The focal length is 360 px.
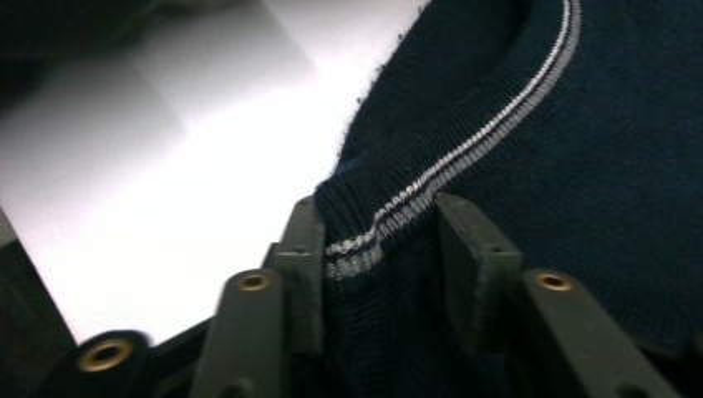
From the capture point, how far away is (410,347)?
0.09 metres

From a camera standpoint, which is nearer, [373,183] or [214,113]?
[373,183]

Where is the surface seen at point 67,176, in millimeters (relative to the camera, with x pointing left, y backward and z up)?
(89, -112, 7)

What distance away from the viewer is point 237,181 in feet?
0.38

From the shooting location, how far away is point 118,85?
0.13 meters

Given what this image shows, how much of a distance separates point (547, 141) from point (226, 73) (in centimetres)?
11.5

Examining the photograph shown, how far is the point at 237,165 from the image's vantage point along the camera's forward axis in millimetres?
119

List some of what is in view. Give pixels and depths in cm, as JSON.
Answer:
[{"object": "sweater", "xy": [581, 166], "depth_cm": 11.3}]

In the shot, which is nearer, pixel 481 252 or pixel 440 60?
pixel 481 252

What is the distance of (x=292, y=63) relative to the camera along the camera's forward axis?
140mm

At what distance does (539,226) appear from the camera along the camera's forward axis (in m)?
0.10

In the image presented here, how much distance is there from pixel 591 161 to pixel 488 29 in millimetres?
67

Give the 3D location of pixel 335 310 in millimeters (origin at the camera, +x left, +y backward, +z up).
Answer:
(3, -81, -25)

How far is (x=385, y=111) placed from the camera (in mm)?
113

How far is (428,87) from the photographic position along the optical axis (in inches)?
4.79

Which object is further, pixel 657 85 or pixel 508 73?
pixel 657 85

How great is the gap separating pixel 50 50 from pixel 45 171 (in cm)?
4.7

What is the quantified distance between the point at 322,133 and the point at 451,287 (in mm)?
72
